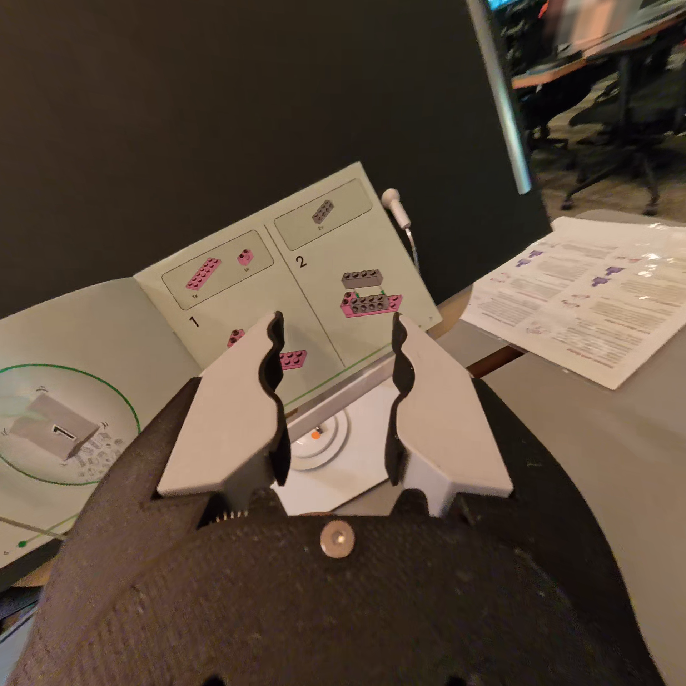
- Figure out whether the grey table at (575, 464) or the open pale green instruction booklet at (259, 297) is nearer the camera.
[A] the grey table
[B] the open pale green instruction booklet
- B
- which is deeper the spot at pixel (550, 224) or the white stand at (326, 438)
[A] the spot at pixel (550, 224)
[B] the white stand at (326, 438)
- B
- At what distance from the camera does the spot at pixel (575, 165) appear?
[A] 2.106 meters
[B] 1.045 meters
- A
- Compute the depth of the white printed sheet at (579, 297) in camera coordinates.
[A] 0.344 meters
[B] 0.966 meters
[C] 0.486 meters
[D] 0.685 meters
- A
